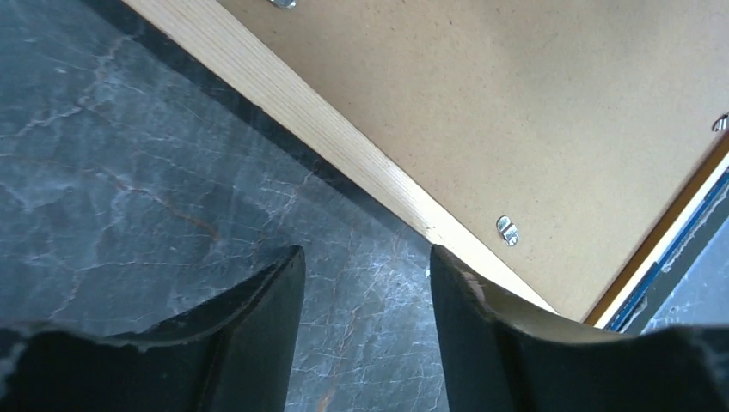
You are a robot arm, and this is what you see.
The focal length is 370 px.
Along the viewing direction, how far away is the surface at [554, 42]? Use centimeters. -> Approximately 16 centimeters
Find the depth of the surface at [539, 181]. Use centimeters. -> Approximately 19 centimeters
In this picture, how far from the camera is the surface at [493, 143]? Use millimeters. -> Approximately 166 millimeters
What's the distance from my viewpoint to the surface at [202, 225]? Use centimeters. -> Approximately 13 centimeters
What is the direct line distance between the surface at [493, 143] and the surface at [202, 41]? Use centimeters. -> Approximately 12 centimeters
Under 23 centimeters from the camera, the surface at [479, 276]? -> Yes
